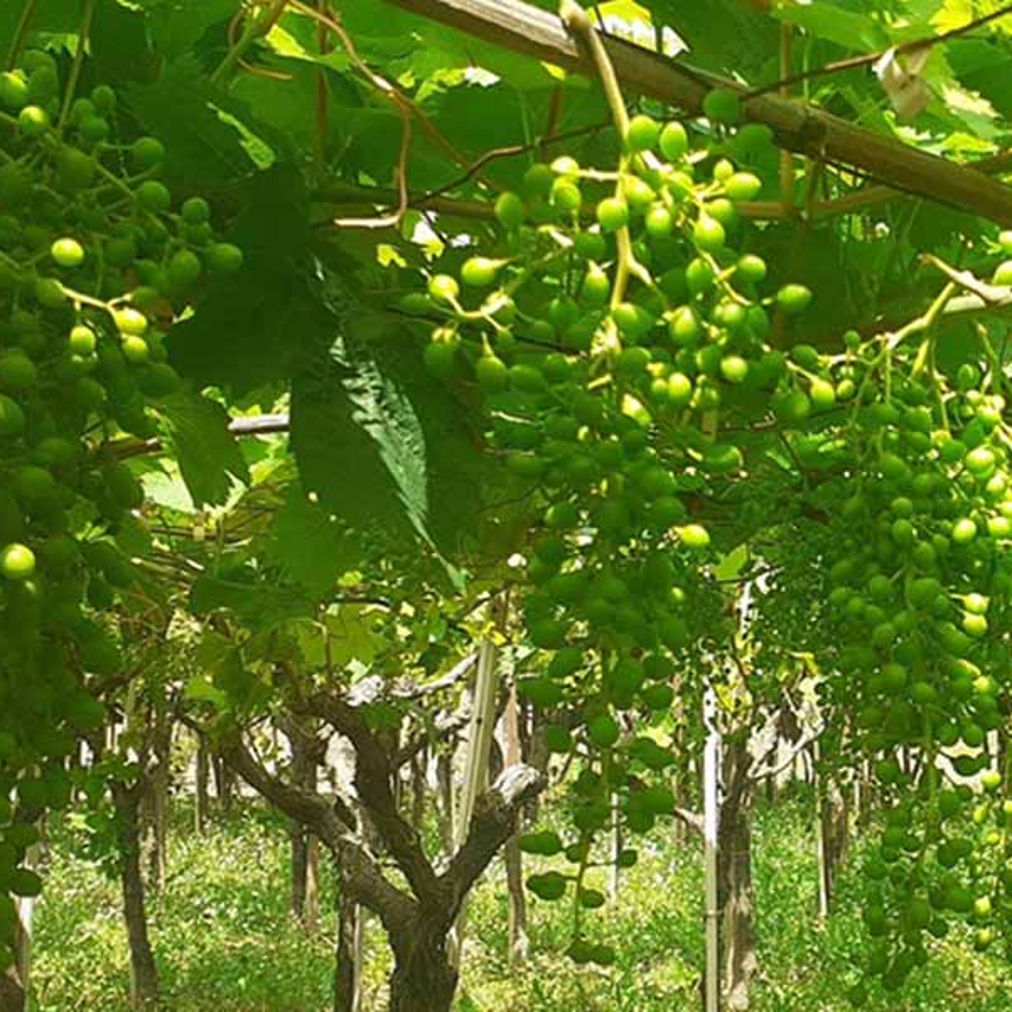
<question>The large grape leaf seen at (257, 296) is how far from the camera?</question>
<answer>Estimated at 171.0 centimetres.</answer>
